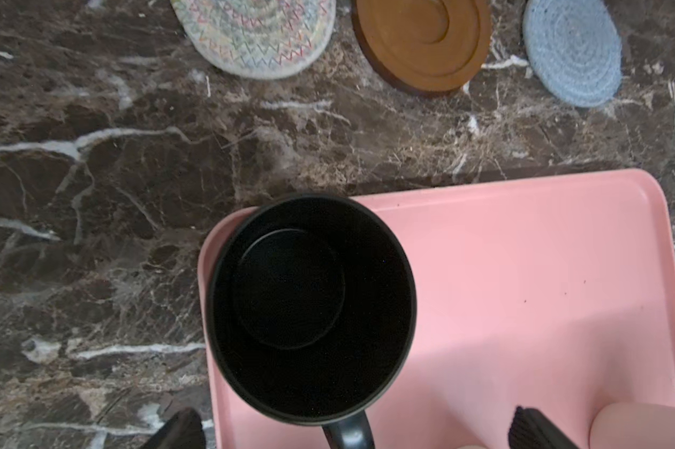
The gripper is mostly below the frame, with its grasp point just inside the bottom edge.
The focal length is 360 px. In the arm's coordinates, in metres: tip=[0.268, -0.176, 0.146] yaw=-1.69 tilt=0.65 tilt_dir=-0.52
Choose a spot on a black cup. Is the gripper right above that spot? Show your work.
Black cup: pixel (310, 308)
Going straight down, the gripper lands at: (293, 347)
Offset right in the picture ~ 0.011 m
Offset up in the picture ~ 0.021 m
Picture right, in the arm's axes = (cos(yaw), sin(yaw)) = (cos(-1.69), sin(-1.69)) = (-0.119, -0.993)
Picture up, in the arm's axes = (-sin(yaw), cos(yaw)) = (0.993, -0.119)
Move = offset right * picture right + offset up * picture up = 0.011 * (-0.119, -0.993) + 0.021 * (0.993, -0.119) = (0.020, -0.013) m
Goal = tip + move = (0.268, -0.176) + (0.020, -0.013) = (0.288, -0.189) m
Length of the move = sqrt(0.020**2 + (-0.013)**2) = 0.024 m
Lined up (within 0.02 m)? 0.024 >= 0.02, so no
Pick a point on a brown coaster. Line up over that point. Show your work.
Brown coaster: pixel (421, 11)
Going straight down, the gripper lands at: (293, 347)
Offset right in the picture ~ 0.091 m
Offset up in the picture ~ 0.221 m
Picture right, in the arm's axes = (cos(yaw), sin(yaw)) = (cos(-1.69), sin(-1.69)) = (-0.119, -0.993)
Picture up, in the arm's axes = (-sin(yaw), cos(yaw)) = (0.993, -0.119)
Move = offset right * picture right + offset up * picture up = 0.091 * (-0.119, -0.993) + 0.221 * (0.993, -0.119) = (0.209, -0.117) m
Goal = tip + move = (0.268, -0.176) + (0.209, -0.117) = (0.477, -0.293) m
Length of the move = sqrt(0.209**2 + (-0.117)**2) = 0.240 m
Lined up before moving (within 0.02 m)? 0.240 >= 0.02, so no
